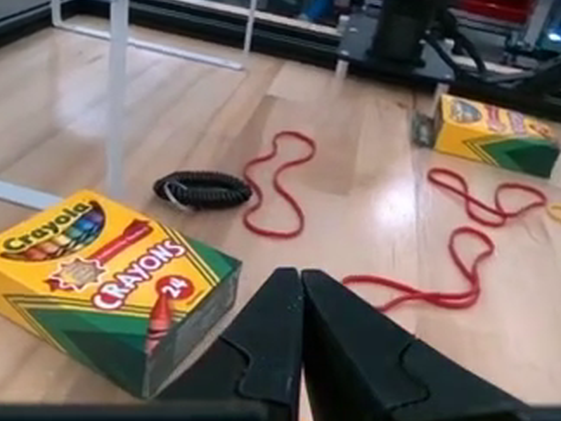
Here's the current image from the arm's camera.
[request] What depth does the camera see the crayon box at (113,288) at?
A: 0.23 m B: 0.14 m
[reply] A
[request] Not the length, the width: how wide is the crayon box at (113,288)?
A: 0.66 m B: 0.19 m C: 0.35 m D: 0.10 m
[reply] D
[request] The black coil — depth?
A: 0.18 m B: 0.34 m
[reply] B
